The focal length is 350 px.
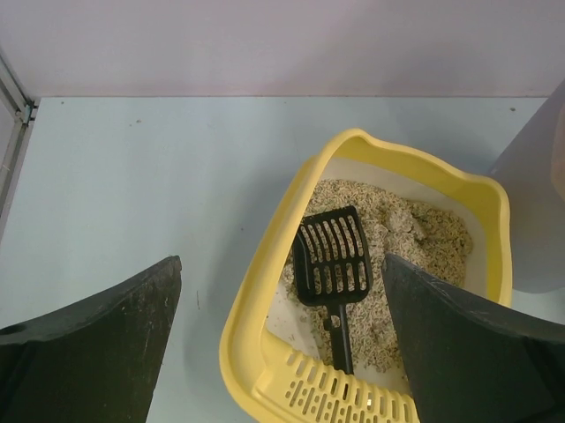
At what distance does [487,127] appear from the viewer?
0.716 m

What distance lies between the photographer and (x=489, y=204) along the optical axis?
1.373ft

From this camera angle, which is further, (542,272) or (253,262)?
(542,272)

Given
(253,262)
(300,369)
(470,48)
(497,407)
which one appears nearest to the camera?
(497,407)

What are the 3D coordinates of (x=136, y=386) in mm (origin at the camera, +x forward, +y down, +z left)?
(100, 50, 44)

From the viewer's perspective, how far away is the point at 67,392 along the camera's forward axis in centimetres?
6.9

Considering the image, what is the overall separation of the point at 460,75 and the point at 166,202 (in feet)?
2.138

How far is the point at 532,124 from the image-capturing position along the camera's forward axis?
0.418m

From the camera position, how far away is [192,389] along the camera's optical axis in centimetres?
38.6

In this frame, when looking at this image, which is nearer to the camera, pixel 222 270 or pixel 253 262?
pixel 253 262

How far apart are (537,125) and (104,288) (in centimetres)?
56.4

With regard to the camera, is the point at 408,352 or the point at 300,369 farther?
the point at 300,369

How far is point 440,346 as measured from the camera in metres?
0.092

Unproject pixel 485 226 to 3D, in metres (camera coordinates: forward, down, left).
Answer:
(0.444, 0.015, -0.260)

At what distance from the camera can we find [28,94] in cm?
58.9

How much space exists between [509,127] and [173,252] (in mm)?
721

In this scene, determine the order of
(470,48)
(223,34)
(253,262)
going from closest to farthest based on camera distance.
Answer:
(253,262), (223,34), (470,48)

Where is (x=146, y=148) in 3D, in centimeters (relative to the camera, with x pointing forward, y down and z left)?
(56.1, -10.8, 22.6)

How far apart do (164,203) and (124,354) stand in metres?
0.442

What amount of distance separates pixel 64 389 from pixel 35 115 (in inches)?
25.65

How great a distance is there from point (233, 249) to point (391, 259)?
36.7cm

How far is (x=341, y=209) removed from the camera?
16.70 inches

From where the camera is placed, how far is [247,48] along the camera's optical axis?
0.591m
